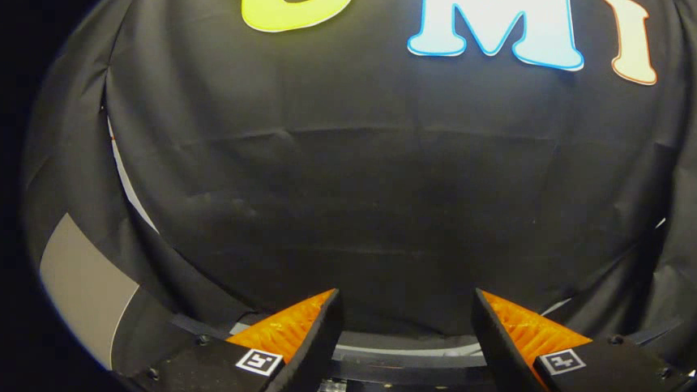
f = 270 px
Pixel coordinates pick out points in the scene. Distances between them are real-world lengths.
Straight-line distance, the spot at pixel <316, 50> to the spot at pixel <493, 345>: 61 centimeters.
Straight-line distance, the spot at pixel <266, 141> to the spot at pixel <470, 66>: 50 centimeters.
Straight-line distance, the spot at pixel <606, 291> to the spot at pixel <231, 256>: 122 centimeters.
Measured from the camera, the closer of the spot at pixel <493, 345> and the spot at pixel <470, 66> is the spot at pixel <493, 345>.
